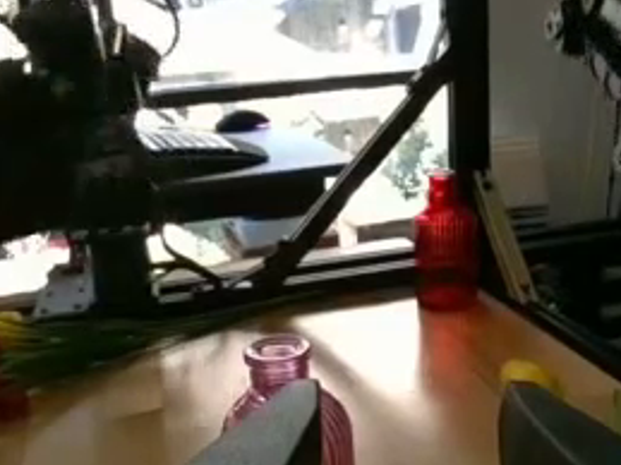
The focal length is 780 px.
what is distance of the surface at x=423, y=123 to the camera Approximately 81.4 cm
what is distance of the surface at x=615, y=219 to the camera Approximately 91.6 cm
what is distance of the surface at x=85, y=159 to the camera Approximately 56.2 cm
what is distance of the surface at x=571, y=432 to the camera Approximately 8.3 cm
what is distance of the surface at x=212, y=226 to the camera Approximately 117.7 cm
